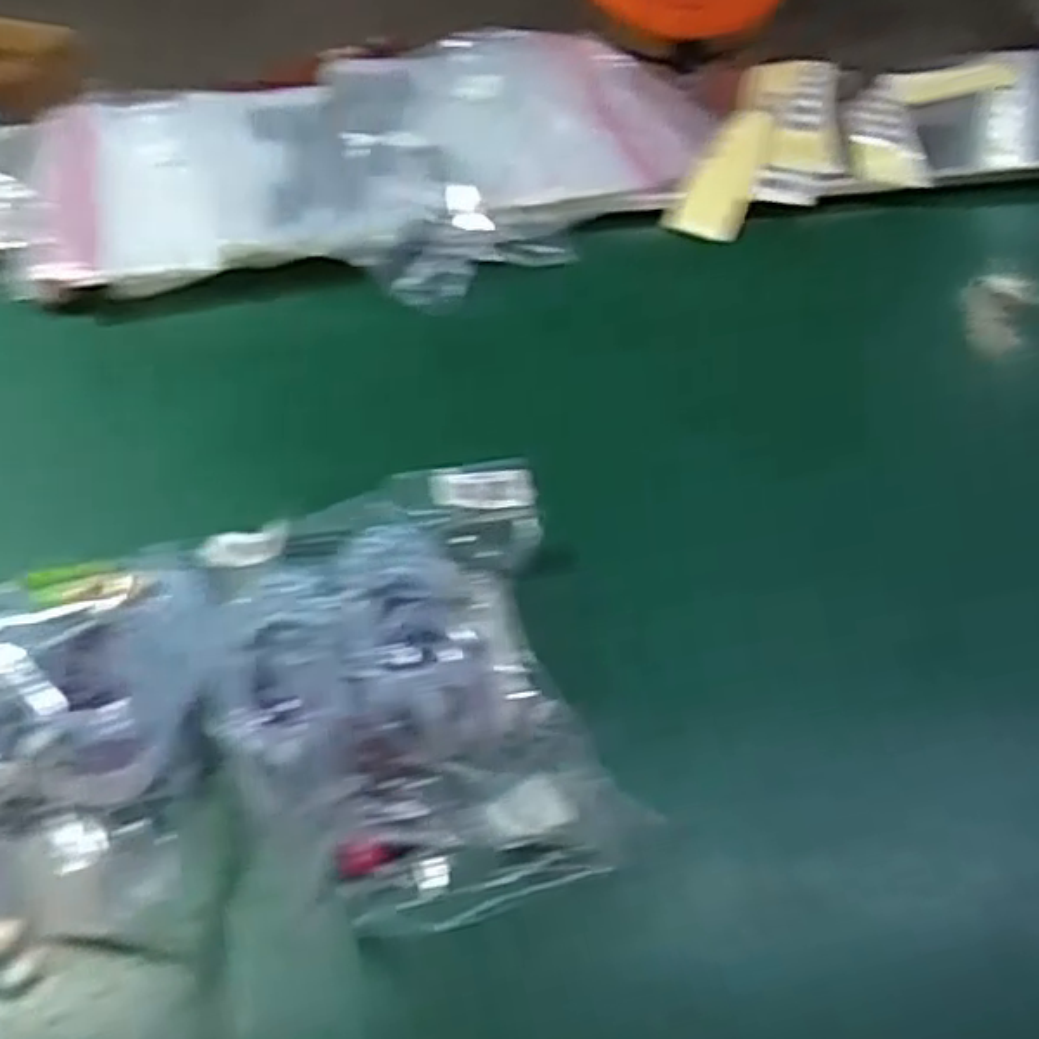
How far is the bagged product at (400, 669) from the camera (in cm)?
59.4
